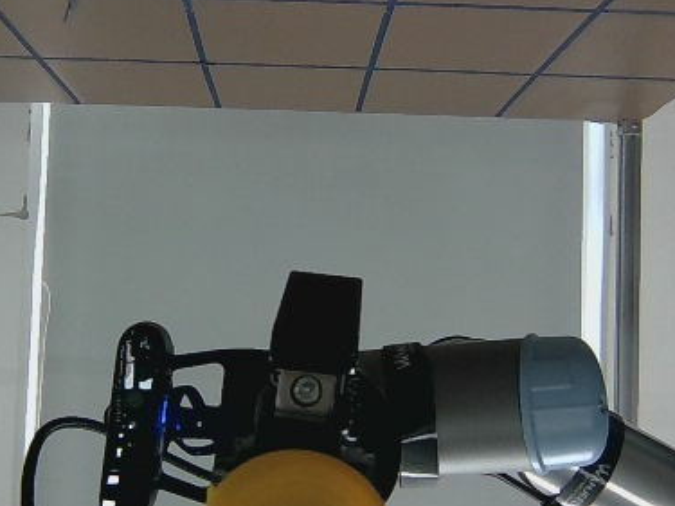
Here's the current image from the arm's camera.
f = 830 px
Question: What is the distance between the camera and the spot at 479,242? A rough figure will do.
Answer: 241cm

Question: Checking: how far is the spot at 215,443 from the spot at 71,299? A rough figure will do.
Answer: 212cm

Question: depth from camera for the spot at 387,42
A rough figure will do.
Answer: 111cm

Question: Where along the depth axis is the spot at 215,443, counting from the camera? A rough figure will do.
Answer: 35cm

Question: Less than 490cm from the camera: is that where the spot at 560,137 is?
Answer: yes

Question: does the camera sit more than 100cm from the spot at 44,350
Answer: yes

